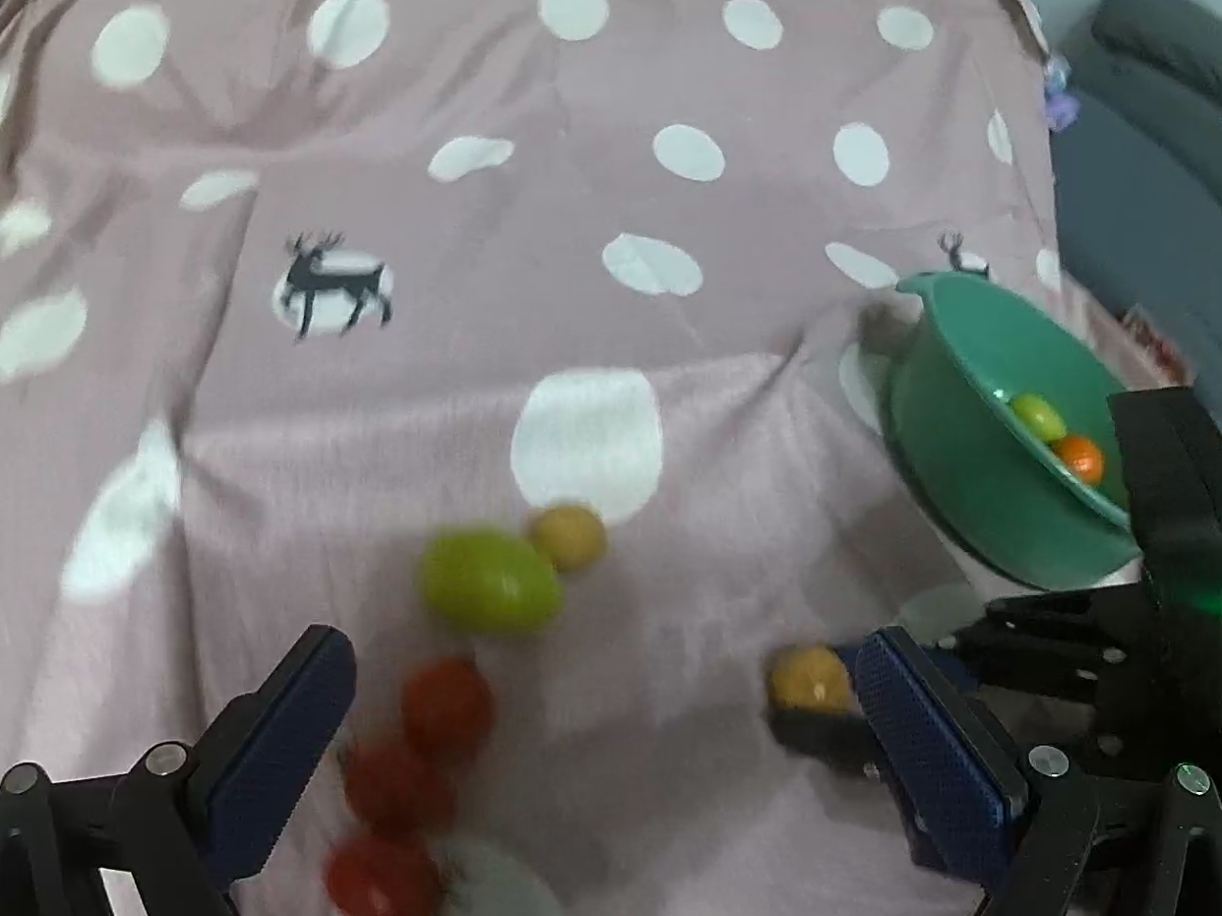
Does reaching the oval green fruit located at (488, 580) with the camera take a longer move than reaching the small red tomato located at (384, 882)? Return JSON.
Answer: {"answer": "yes"}
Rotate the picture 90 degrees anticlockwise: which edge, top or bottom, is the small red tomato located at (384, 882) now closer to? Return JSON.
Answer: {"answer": "bottom"}
